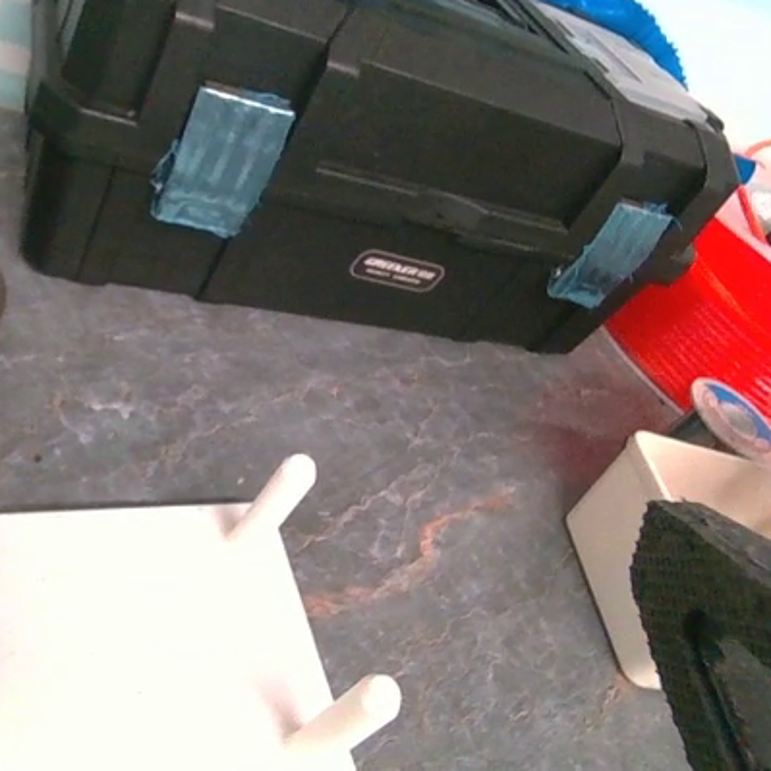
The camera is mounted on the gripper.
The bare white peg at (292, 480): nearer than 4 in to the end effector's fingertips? No
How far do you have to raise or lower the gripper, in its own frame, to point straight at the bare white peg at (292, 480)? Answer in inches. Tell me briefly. It's 4.1 in down.
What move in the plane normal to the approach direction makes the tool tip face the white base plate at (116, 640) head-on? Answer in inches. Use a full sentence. In its own frame, the gripper should go toward the white base plate at (116, 640) by 2.4 in to the left and 5.9 in down.
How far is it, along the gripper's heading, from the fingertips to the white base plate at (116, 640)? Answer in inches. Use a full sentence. The fingertips would draw level with the white base plate at (116, 640) after a forward move of 4.8 in.
